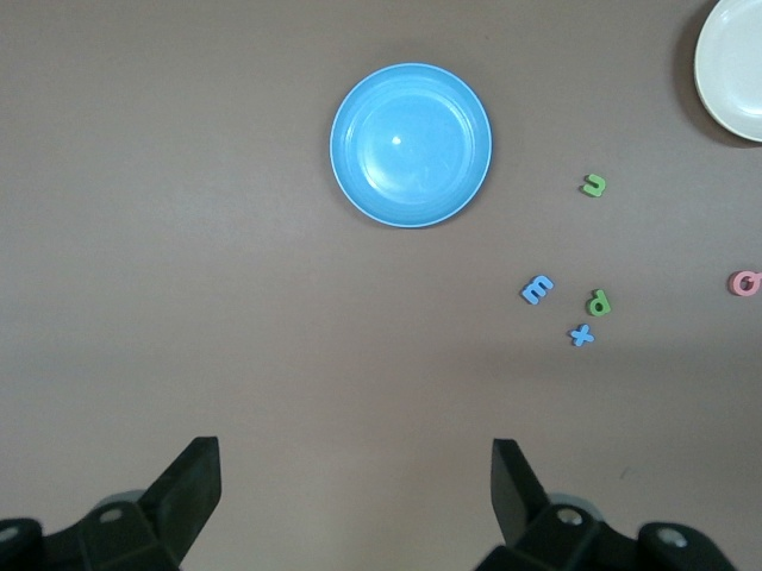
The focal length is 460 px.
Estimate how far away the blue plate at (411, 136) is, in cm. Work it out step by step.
Physical span ~ 19.9 cm
Edge pixels: (410, 63), (410, 226)
Span in the image = 226 - 63 = 163 px
Depth = focal length * physical span / span in the image = 460 * 19.9 / 163 = 56.2 cm
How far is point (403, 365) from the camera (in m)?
0.62
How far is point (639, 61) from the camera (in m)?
0.57
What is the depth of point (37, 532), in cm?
10.0
